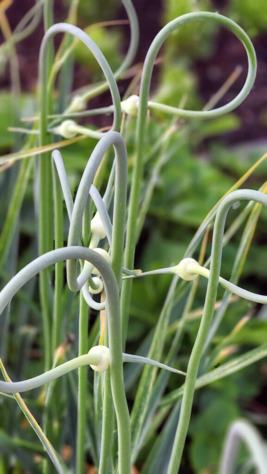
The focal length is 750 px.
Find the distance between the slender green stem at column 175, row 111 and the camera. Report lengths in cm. 50.2 centimeters
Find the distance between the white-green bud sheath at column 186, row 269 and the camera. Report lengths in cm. 44.1 centimeters
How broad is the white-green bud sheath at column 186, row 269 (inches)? 0.5 inches
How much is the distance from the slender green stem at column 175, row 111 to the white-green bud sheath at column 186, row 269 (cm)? 12.0 centimeters
